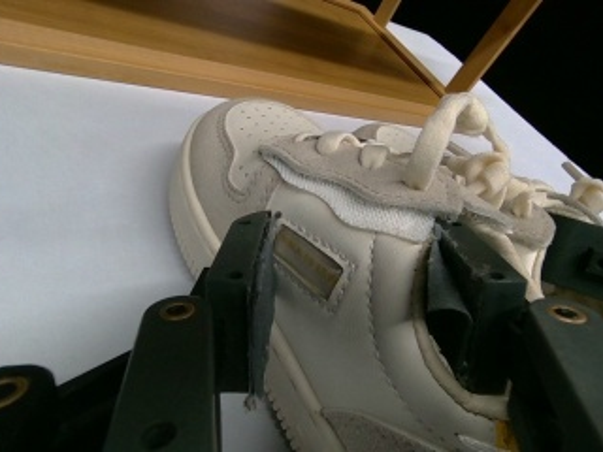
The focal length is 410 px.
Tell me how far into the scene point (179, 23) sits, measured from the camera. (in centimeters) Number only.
24.9
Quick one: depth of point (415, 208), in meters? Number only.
0.092
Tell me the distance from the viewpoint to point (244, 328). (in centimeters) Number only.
7.4
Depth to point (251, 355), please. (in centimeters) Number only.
7.6
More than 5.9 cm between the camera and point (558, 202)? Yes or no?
Yes
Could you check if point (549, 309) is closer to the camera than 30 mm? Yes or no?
No
